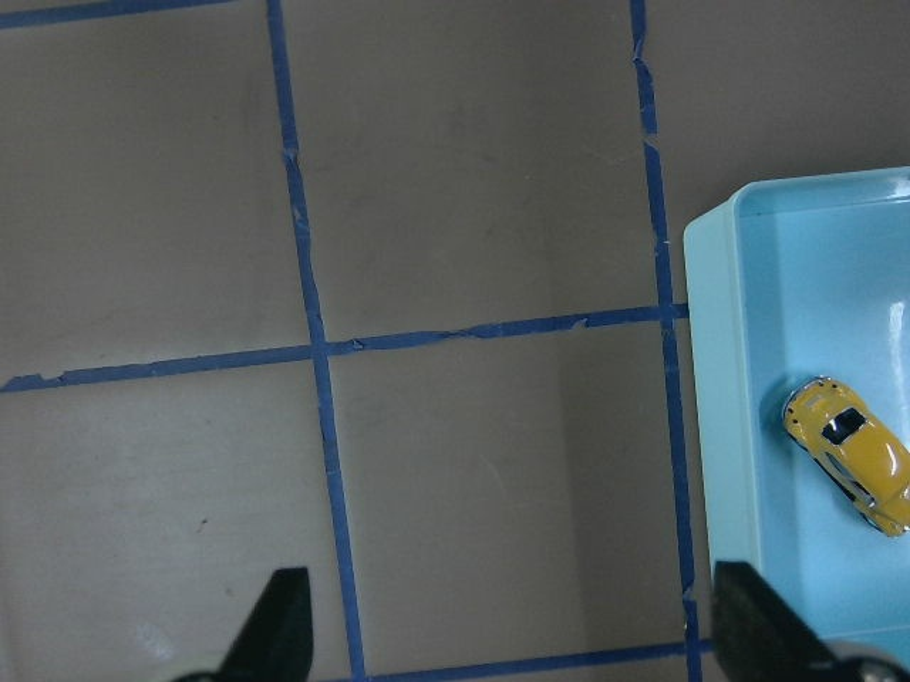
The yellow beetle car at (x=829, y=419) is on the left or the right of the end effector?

right

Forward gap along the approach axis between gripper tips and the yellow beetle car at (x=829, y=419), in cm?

26.2

